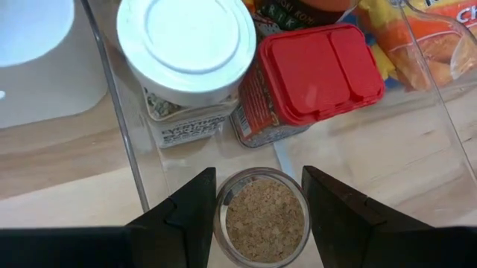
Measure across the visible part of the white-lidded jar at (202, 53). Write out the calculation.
Physical size ~ 4.0 cm
Edge pixels: (124, 53), (253, 53)
Size in the image = 253 - 124 = 129 px
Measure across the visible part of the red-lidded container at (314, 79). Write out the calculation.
Physical size ~ 4.7 cm
Edge pixels: (280, 33), (315, 122)
Size in the image = sqrt((315 - 280)**2 + (122 - 33)**2) = 96 px
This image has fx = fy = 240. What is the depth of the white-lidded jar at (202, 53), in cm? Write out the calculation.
Depth = focal length * physical size / size in the image = 240 * 4.0 / 129 = 7.4 cm
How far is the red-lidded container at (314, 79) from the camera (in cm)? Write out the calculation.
Depth = focal length * physical size / size in the image = 240 * 4.7 / 96 = 11.8 cm
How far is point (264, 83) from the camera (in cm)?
11.9
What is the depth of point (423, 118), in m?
0.249
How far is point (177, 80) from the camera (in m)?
0.074
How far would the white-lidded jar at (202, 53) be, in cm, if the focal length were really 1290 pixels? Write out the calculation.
Depth = focal length * physical size / size in the image = 1290 * 4.0 / 129 = 40.0 cm
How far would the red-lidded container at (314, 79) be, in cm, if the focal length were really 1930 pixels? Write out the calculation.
Depth = focal length * physical size / size in the image = 1930 * 4.7 / 96 = 94.5 cm
